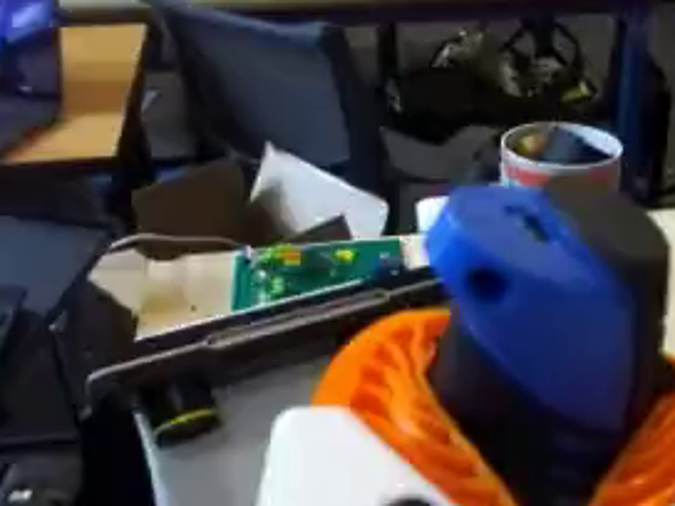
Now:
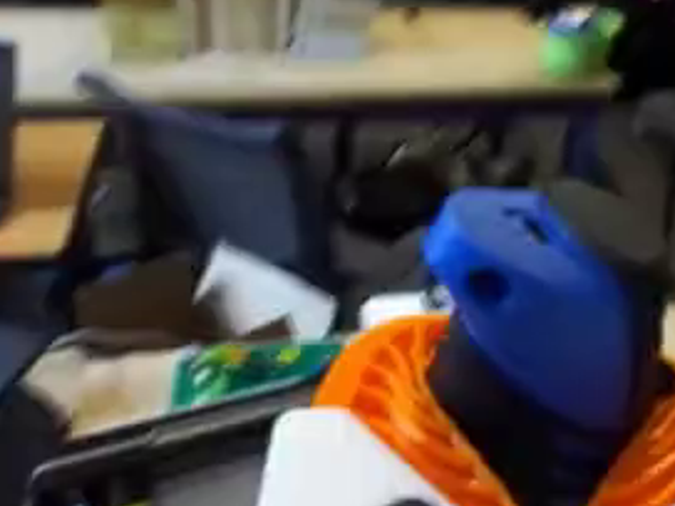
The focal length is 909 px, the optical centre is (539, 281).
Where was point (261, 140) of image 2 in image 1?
[305, 42]
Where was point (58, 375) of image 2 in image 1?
[120, 275]
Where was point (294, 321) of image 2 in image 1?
[348, 222]
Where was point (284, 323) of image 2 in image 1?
[339, 223]
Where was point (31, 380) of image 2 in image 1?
[95, 280]
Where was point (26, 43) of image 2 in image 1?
out of view
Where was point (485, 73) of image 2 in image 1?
out of view
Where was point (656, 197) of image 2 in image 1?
out of view
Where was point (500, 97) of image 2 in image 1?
out of view
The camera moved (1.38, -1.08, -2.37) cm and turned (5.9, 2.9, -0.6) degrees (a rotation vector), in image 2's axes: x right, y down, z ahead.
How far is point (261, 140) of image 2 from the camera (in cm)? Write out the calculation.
Same point in image 1: (305, 42)
Lens distortion: small
Corrected for the turn = (305, 42) rotated by (-5.9, -2.9, 0.6) degrees = (263, 135)
Shift in y = 135 - 140 = -5 px, too small to triangulate
Estimated depth ≈ 130.0 cm
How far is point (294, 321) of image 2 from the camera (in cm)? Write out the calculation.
Same point in image 1: (348, 222)
Lens distortion: small
Corrected for the turn = (348, 222) rotated by (-5.9, -2.9, 0.6) degrees = (300, 313)
Shift in y = 313 - 321 = -8 px, too small to triangulate
Estimated depth ≈ 107.5 cm
